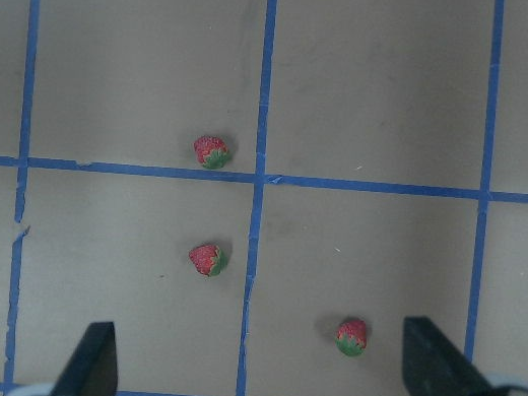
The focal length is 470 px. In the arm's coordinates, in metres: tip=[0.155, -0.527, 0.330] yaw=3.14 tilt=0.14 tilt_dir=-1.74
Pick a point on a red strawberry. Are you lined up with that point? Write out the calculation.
Red strawberry: at (211, 149)
Going straight down, the gripper lands at: (229, 228)
Offset right in the image ≈ -0.016 m
Offset up in the image ≈ 0.080 m
Image right, in the arm's axes = (cos(yaw), sin(yaw)) = (cos(3.14), sin(3.14)) = (-1.000, 0.002)
Image up, in the arm's axes = (-sin(yaw), cos(yaw)) = (-0.002, -1.000)
Move = offset right * image right + offset up * image up = -0.016 * (-1.000, 0.002) + 0.080 * (-0.002, -1.000) = (0.016, -0.080) m
Goal = tip + move = (0.155, -0.527) + (0.016, -0.080) = (0.171, -0.607) m
Length of the move = sqrt(0.016^2 + (-0.080)^2) = 0.082 m
Lined up (within 0.02 m)? 0.082 >= 0.02, so no
